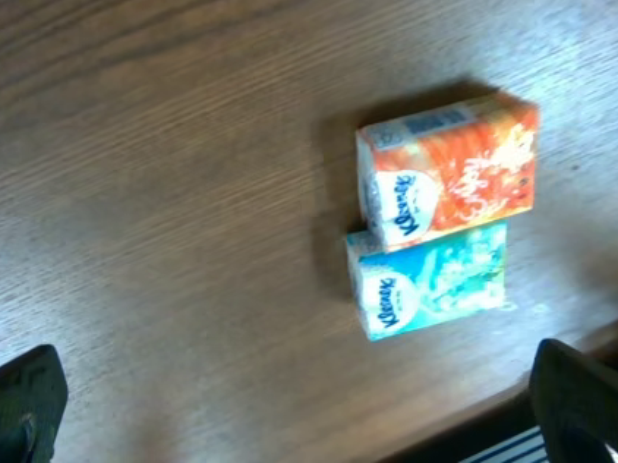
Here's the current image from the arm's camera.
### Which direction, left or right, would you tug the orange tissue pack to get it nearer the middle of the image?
left

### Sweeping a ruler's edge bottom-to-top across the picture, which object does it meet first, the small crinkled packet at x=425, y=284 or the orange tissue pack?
the small crinkled packet

